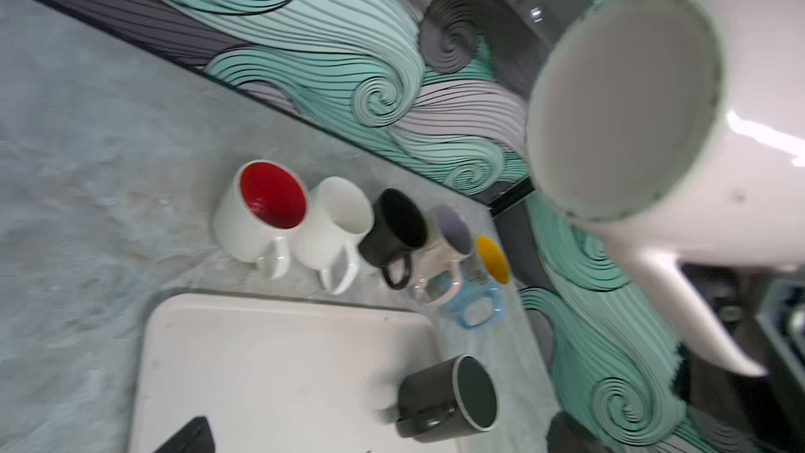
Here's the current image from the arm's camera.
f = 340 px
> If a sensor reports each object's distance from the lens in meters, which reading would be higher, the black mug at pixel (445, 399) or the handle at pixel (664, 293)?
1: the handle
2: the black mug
2: the black mug
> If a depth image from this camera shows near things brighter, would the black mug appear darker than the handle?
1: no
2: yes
2: yes
